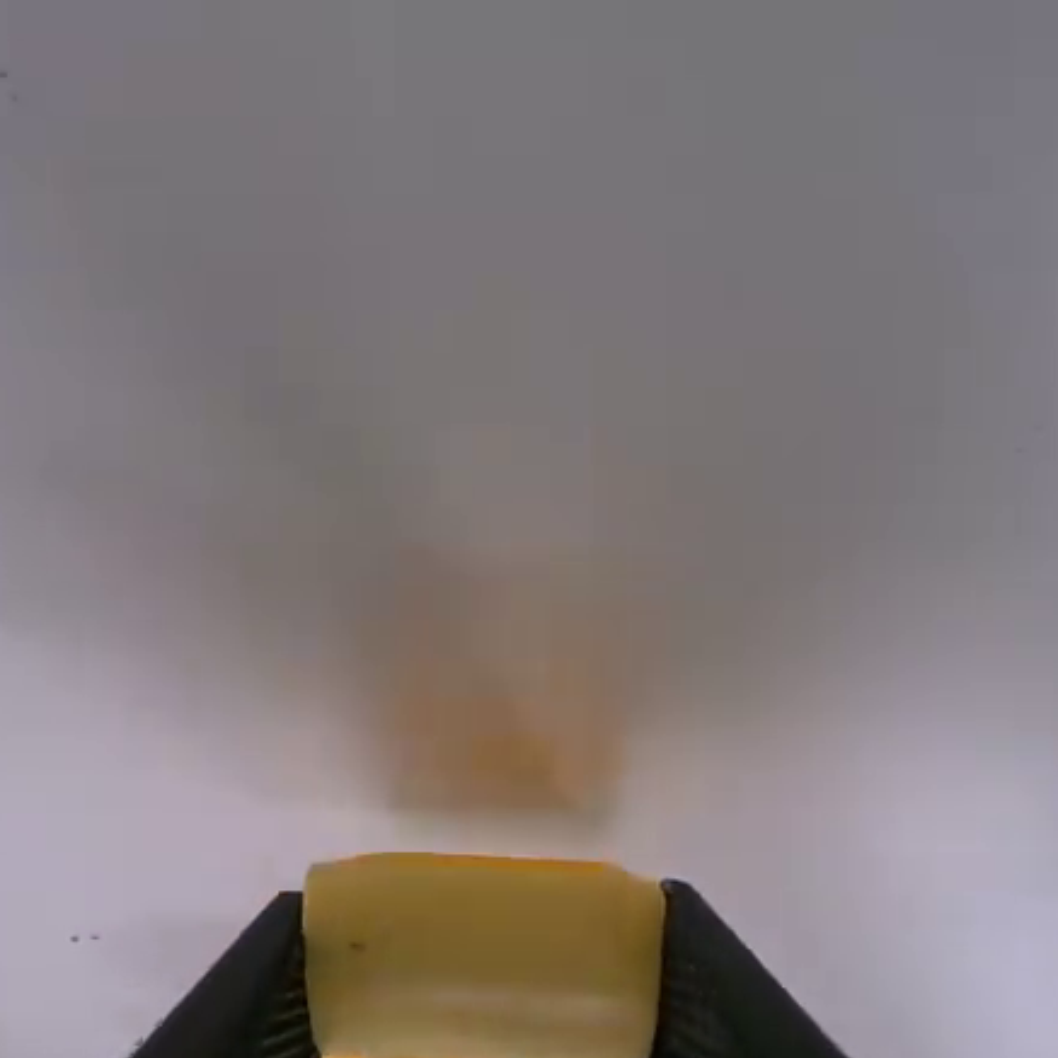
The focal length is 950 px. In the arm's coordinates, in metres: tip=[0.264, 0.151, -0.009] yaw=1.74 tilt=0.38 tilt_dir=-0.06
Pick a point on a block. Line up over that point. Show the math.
Block: at (485, 972)
Where the gripper would land: (481, 940)
Gap right in the image: about 0.001 m
Gap up in the image: about 0.012 m (as if seen from straight overhead; perspective puts the point's pixel below the landing spot)
Image right, in the arm's axes = (cos(yaw), sin(yaw)) = (cos(1.74), sin(1.74)) = (-0.168, 0.986)
Image up, in the arm's axes = (-sin(yaw), cos(yaw)) = (-0.986, -0.168)
Move = gap right * image right + gap up * image up = 0.001 * (-0.168, 0.986) + 0.012 * (-0.986, -0.168) = (-0.012, -0.001) m
New position = tip + move = (0.264, 0.151) + (-0.012, -0.001) = (0.252, 0.150) m
Length of the move = sqrt((-0.012)^2 + (-0.001)^2) = 0.012 m
Already lined up (within 0.02 m)? 0.012 < 0.02, so yes
